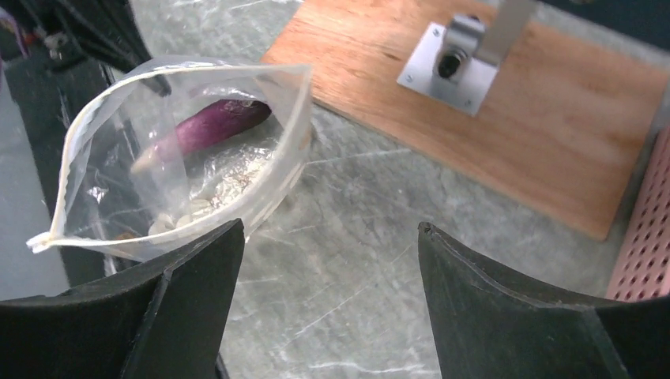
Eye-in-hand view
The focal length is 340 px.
Given that the pink perforated basket at (641,276) won't move, must the bag at (185,158) go left or right to reach it? Format: JSON

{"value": "right"}

Picture-wise, does getting the bag at (185,158) to the pink perforated basket at (641,276) require moving it down or up? Format: JSON

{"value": "down"}

Suppose the gripper extends 40 cm forward. Do the fingertips end up short of the point level with the bag at (185,158)? Format: JSON

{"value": false}

If the gripper moves 7 cm forward, will its fingertips undershoot the pink perforated basket at (641,276)? Format: JSON

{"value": false}

